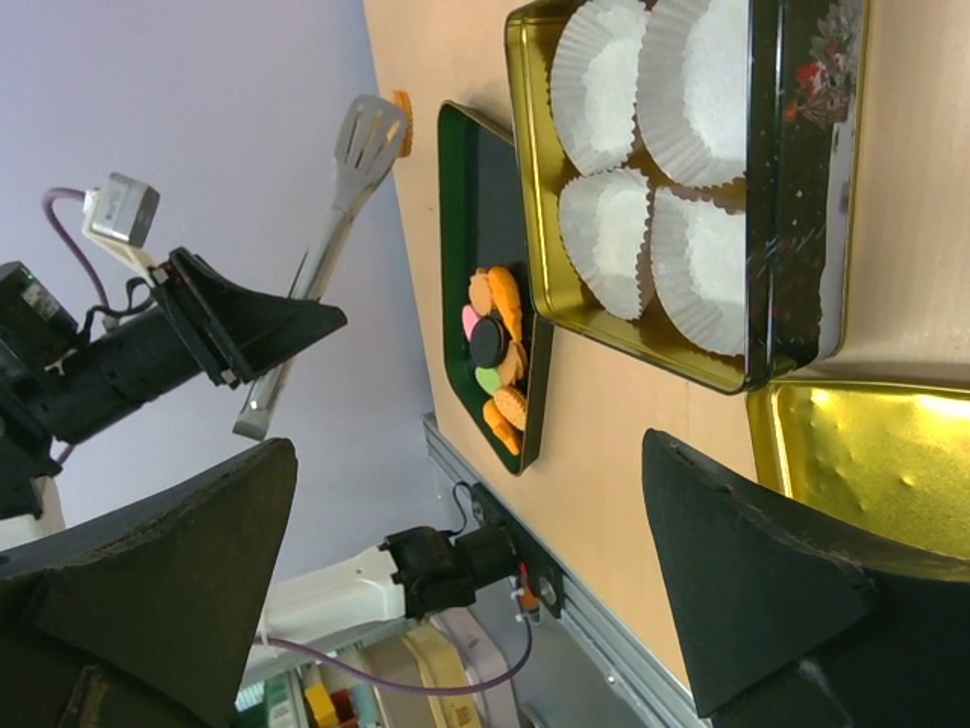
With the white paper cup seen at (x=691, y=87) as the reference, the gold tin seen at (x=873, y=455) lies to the right in the picture.
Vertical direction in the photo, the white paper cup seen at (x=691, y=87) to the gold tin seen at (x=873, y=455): down.
